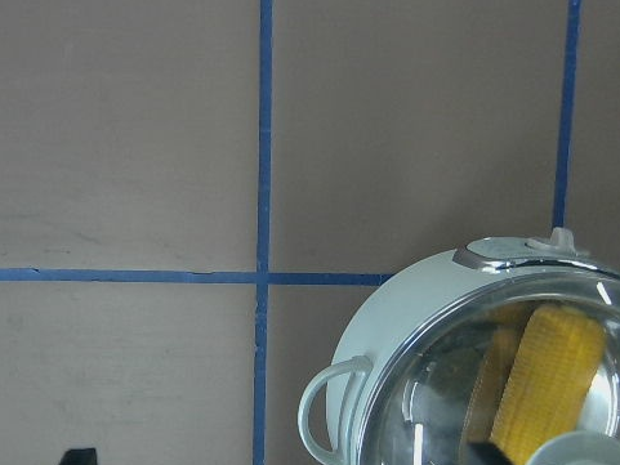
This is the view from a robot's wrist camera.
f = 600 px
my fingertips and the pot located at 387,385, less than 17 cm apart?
No.

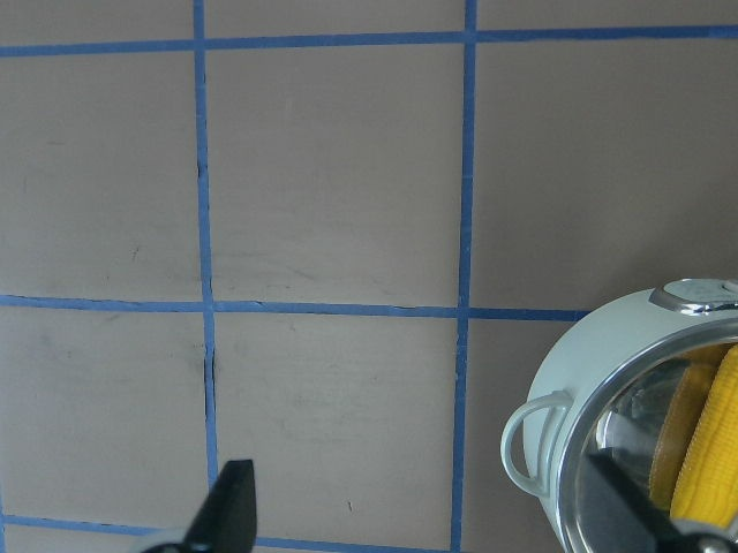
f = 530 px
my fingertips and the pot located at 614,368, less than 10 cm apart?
No.

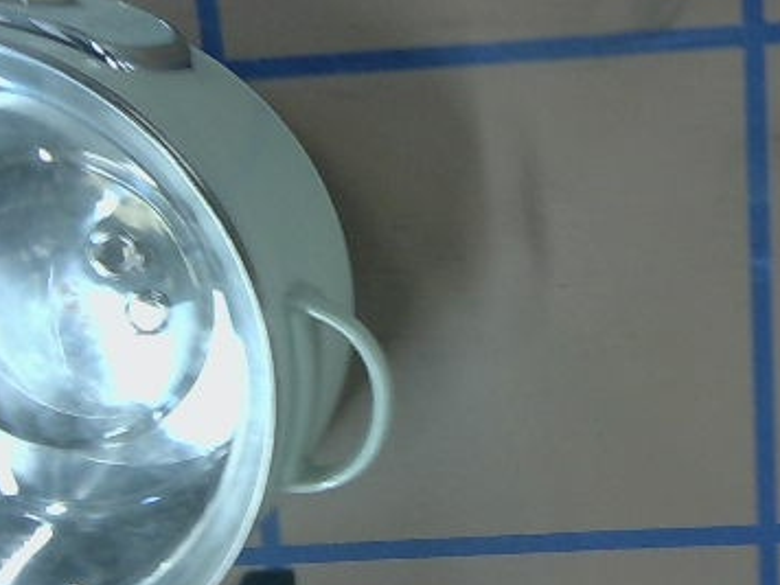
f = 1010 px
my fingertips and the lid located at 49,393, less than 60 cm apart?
Yes.

